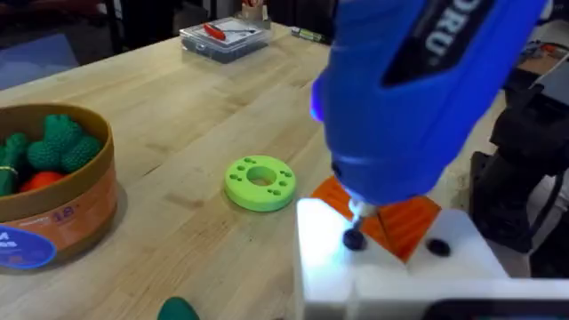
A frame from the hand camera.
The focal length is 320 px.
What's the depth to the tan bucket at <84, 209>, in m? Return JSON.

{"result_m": 0.275}

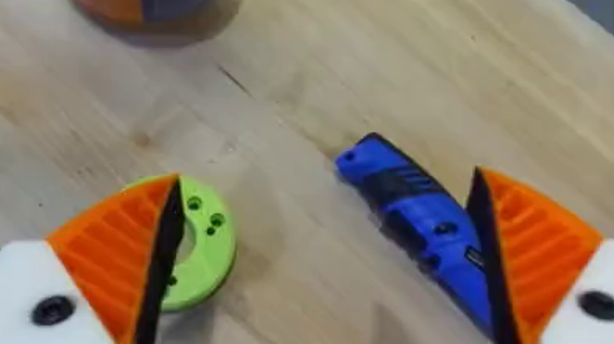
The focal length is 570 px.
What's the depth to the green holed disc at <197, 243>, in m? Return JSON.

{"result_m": 0.375}

